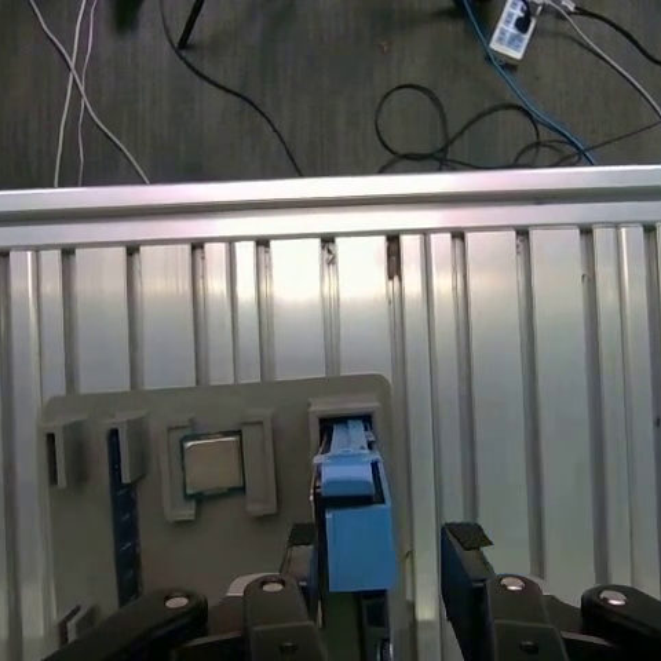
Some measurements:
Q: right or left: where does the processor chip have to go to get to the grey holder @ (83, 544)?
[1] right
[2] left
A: [2]
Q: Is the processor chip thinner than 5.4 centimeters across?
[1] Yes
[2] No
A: [1]
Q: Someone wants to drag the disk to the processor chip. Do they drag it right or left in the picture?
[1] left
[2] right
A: [1]
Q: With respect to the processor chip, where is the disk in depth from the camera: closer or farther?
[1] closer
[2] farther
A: [1]
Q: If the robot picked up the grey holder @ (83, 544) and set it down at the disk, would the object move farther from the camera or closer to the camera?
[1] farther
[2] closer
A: [2]
